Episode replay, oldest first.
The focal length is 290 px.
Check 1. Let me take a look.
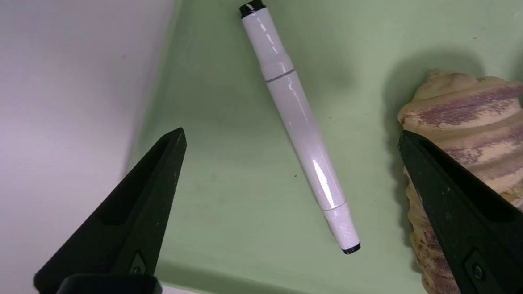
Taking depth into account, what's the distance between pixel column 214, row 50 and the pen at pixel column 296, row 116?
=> 55 mm
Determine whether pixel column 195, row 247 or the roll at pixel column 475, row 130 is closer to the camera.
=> The roll at pixel column 475, row 130
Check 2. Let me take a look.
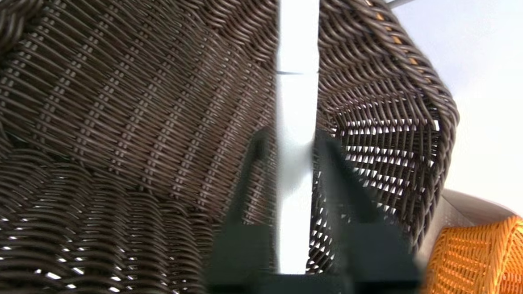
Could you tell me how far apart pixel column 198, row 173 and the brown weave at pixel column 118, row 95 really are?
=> 74 mm
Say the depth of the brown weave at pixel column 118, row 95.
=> 180 mm
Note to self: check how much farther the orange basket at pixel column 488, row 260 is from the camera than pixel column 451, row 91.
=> 119 mm
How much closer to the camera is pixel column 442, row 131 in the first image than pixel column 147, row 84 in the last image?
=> 53 mm
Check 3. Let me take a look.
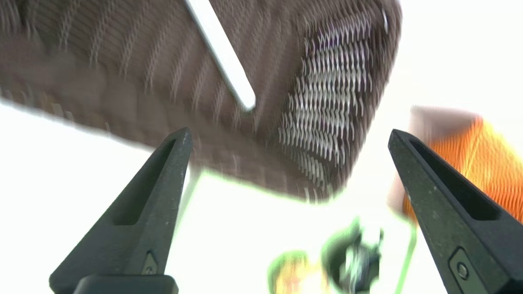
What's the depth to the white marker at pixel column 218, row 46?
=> 271 mm
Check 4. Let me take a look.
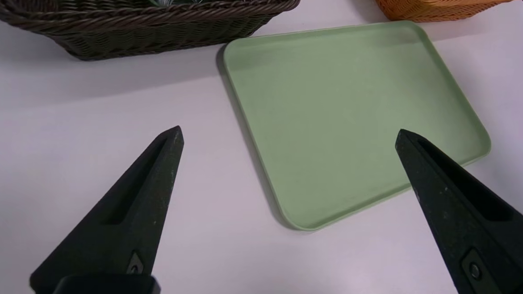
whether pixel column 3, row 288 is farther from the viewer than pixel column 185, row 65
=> No
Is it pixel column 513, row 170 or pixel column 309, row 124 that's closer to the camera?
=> Pixel column 309, row 124
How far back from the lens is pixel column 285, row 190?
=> 341 mm
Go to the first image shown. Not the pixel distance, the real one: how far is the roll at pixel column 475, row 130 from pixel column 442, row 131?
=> 13 mm
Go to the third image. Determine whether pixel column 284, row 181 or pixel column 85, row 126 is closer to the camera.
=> Pixel column 85, row 126
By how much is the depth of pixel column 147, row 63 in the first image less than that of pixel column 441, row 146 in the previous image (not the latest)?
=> 251 mm
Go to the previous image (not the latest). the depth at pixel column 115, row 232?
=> 72 mm
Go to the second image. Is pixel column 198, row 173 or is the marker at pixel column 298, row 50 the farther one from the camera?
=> Pixel column 198, row 173
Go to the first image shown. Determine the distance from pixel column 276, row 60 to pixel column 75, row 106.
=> 110 mm
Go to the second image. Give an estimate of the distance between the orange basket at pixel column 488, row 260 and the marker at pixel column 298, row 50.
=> 369 mm
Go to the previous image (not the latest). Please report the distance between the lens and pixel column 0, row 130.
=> 214 mm
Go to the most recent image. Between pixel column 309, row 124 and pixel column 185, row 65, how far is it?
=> 181 mm
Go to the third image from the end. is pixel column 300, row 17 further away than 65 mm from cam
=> Yes
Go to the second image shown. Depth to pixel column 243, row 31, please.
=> 207 mm
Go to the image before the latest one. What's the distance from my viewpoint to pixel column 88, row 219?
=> 245 mm
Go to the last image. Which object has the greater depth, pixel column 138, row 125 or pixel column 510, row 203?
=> Pixel column 510, row 203
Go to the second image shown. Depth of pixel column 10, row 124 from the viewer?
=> 154 mm
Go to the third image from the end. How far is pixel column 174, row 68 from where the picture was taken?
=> 198 mm
